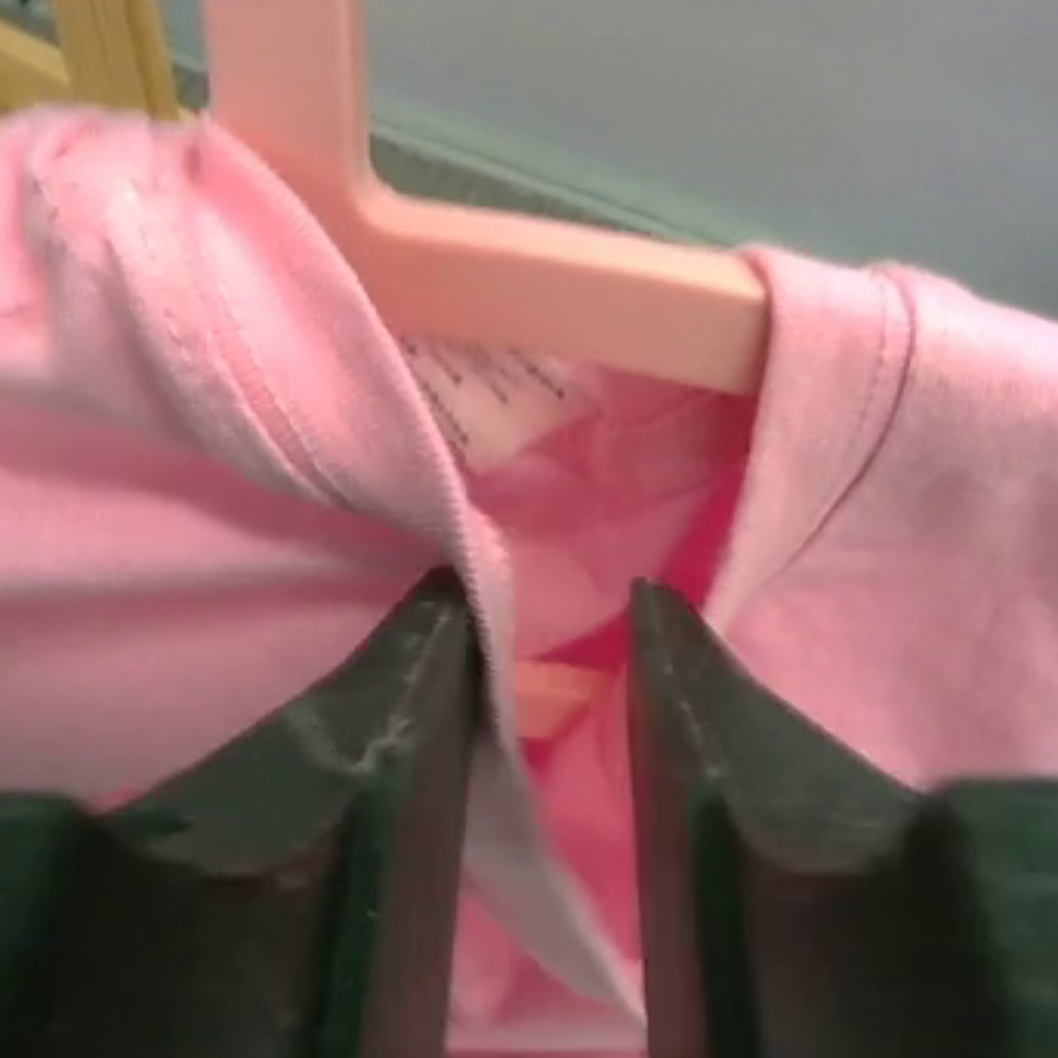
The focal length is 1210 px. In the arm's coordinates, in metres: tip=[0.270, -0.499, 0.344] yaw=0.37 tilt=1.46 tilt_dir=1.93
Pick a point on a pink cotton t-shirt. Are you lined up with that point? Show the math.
Pink cotton t-shirt: pixel (4, 461)
Going straight down, the gripper lands at: (534, 684)
Error right in the image ≈ -0.068 m
Error up in the image ≈ 0.013 m
Image right, in the arm's axes = (cos(yaw), sin(yaw)) = (cos(0.37), sin(0.37)) = (0.932, 0.362)
Image up, in the arm's axes = (-sin(yaw), cos(yaw)) = (-0.362, 0.932)
Move = error right × image right + error up × image up = -0.068 × (0.932, 0.362) + 0.013 × (-0.362, 0.932) = (-0.068, -0.013) m
Goal = tip + move = (0.270, -0.499) + (-0.068, -0.013) = (0.202, -0.512) m
Distance to move = √((-0.068)² + (-0.013)²) = 0.069 m
Lined up (within 0.02 m)? 0.069 ≥ 0.02, so no
